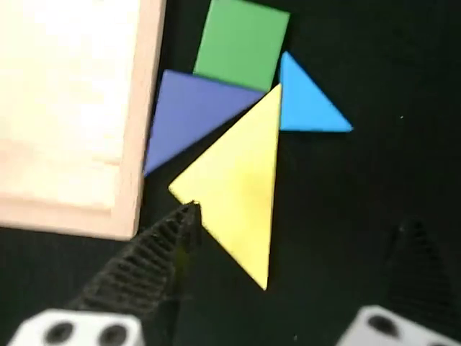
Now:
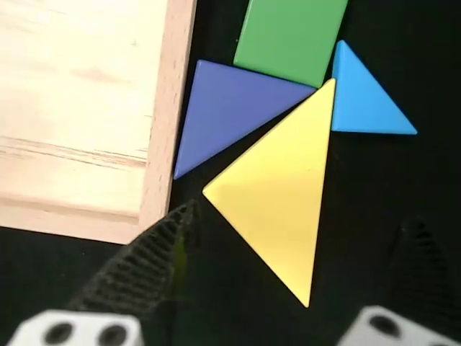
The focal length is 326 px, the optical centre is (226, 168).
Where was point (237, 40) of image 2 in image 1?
[196, 53]
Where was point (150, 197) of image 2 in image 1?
[124, 193]
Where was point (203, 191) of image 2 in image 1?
[169, 186]
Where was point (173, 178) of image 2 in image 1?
[144, 175]
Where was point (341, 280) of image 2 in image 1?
[299, 263]
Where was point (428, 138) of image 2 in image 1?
[362, 135]
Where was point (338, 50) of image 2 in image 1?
[283, 60]
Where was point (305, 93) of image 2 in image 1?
[256, 97]
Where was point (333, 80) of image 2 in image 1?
[279, 85]
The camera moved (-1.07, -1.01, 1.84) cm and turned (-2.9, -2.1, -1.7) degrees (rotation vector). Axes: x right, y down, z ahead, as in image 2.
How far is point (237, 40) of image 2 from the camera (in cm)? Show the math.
In image 1: (196, 53)
Lens distortion: small
Corrected for the turn = (196, 53) rotated by (2.9, 2.1, 1.7) degrees = (211, 34)
Disparity in x = 211 - 237 = -26 px
Pixels from centre = 211 - 226 = -15 px
Depth = (focal length * move right - pixels from centre * move ahead) / disparity = (326 * (-1.07) - (-15) * 1.84) / (-26) = (-348.82 - (-27.6)) / (-26) = -321.22 / (-26) = 12.4 cm
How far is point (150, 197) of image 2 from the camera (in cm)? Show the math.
In image 1: (124, 193)
Lens distortion: small
Corrected for the turn = (124, 193) rotated by (2.9, 2.1, 1.7) degrees = (137, 173)
Disparity in y = 173 - 197 = -24 px
Pixels from centre = 173 - 168 = 5 px
Depth = (focal length * move down - pixels from centre * move ahead) / disparity = (326 * (-1.01) - 5 * 1.84) / (-24) = (-329.26 - 9.2) / (-24) = -338.46 / (-24) = 14.1 cm
